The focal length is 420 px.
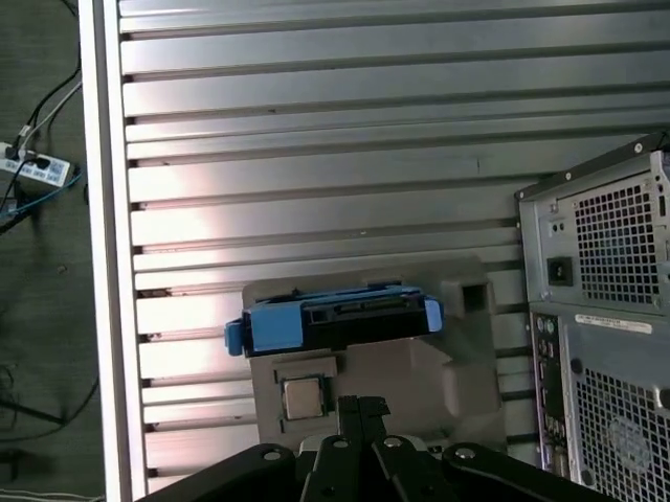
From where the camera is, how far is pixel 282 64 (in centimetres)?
38.9

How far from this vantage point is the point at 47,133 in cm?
121.6

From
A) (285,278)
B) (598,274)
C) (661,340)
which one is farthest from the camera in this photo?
(285,278)

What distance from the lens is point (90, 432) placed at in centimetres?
117.9

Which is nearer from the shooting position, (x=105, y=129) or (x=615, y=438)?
(x=615, y=438)

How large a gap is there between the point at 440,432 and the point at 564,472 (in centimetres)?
9.9

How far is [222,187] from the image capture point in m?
0.381

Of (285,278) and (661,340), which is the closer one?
(661,340)

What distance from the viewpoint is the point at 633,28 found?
396 mm

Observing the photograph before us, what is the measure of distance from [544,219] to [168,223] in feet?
1.103

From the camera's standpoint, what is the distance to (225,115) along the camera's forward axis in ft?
1.265

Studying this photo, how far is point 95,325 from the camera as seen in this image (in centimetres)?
119.1

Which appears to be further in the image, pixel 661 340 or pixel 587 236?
pixel 587 236

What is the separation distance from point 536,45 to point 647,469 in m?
0.360

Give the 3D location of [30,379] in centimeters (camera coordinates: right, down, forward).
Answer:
(-86.6, 35.4, 117.8)

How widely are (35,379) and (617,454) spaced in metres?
1.400

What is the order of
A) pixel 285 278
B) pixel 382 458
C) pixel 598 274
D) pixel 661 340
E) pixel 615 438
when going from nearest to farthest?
1. pixel 382 458
2. pixel 661 340
3. pixel 615 438
4. pixel 598 274
5. pixel 285 278

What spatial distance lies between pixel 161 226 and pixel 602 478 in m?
0.401

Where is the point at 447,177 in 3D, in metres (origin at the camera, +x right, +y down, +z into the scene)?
(0.107, -0.073, 0.385)

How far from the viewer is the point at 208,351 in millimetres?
374

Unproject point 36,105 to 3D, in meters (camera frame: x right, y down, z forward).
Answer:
(-0.881, -0.448, 1.221)

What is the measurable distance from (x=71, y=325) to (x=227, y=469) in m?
1.318

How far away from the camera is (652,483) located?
243 mm
